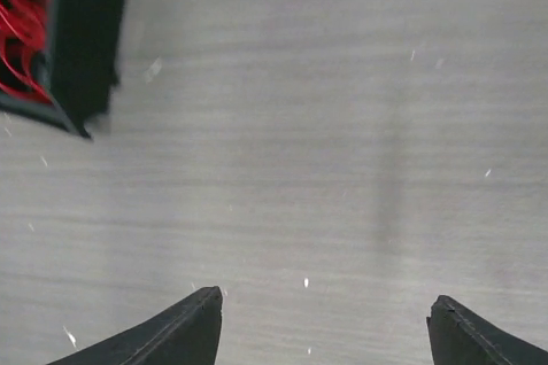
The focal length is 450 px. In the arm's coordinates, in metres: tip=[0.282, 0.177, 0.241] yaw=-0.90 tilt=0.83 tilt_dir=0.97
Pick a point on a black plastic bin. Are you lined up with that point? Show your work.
Black plastic bin: pixel (75, 69)
Where the gripper would land if lowered straight down: (413, 249)
Error right in the image ≈ -0.269 m
Error up in the image ≈ 0.146 m
Image right, in the arm's axes = (cos(yaw), sin(yaw)) = (cos(-0.90), sin(-0.90)) = (0.622, -0.783)
Image up, in the arm's axes = (-sin(yaw), cos(yaw)) = (0.783, 0.622)
Move = error right · image right + error up · image up = -0.269 · (0.622, -0.783) + 0.146 · (0.783, 0.622) = (-0.053, 0.301) m
Goal = tip + move = (0.282, 0.177) + (-0.053, 0.301) = (0.229, 0.478) m
Distance to move = √((-0.053)² + 0.301²) = 0.306 m
Lined up (within 0.02 m)? 0.306 ≥ 0.02, so no
